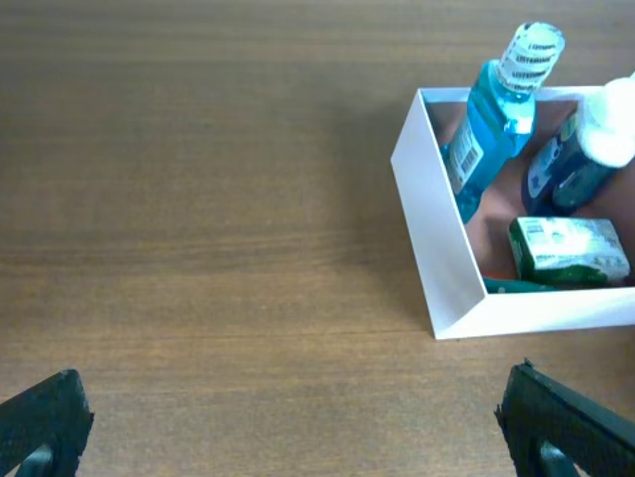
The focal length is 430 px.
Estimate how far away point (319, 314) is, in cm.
35.9
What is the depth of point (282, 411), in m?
0.32
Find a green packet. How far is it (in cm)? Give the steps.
Pixel: (566, 249)
Endpoints: (512, 251), (623, 251)
Apparent span = 623 − 512 = 111 px
Actual span ≈ 9.1 cm
Distance from the camera = focal length × actual span ÷ apparent span = 430 × 9.1 ÷ 111 = 35.3 cm
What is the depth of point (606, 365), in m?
0.35
